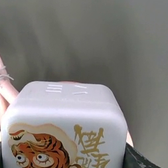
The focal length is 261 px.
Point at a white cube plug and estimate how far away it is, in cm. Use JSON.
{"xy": [57, 115], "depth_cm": 11.2}
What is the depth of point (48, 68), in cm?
23.3
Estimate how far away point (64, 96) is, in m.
0.129
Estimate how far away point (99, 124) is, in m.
0.112
